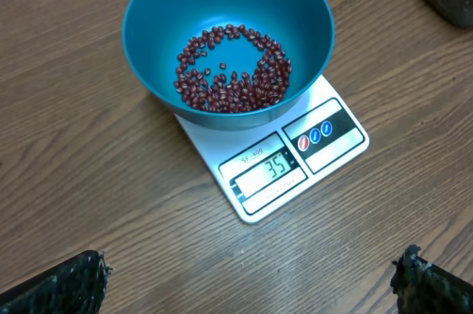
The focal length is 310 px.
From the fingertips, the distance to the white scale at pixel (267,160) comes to 7.9 inches.
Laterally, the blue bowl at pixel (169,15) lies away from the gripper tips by 3.1 inches left.
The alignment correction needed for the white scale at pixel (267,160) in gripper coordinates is 0.5 inches right and 2.2 inches down.
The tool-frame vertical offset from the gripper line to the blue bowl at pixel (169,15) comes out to 2.7 inches up.
